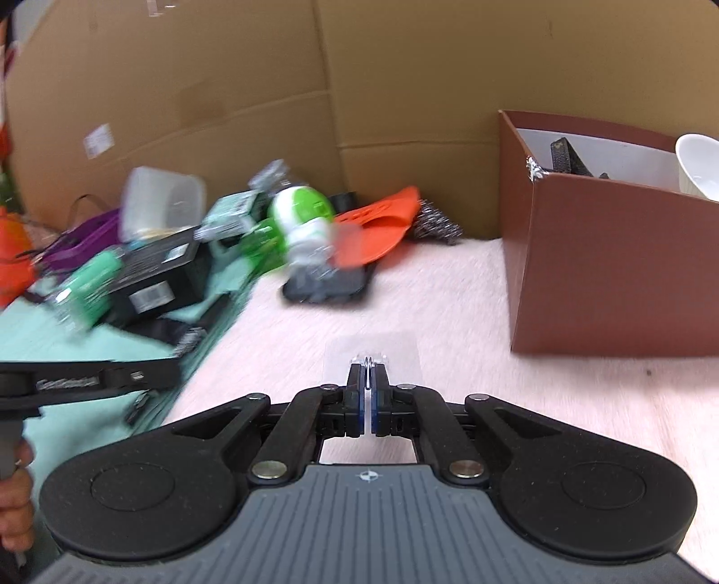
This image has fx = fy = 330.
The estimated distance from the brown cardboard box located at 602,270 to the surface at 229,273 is 30.5 centimetres.
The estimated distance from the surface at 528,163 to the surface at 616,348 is 12.4 centimetres.
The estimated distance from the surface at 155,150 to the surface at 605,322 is 51.6 centimetres.
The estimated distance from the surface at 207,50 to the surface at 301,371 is 35.7 centimetres.
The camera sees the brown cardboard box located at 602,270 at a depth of 13.3 centimetres.
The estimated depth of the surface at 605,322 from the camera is 15.1 centimetres.
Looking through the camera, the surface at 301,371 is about 19.9 centimetres away.
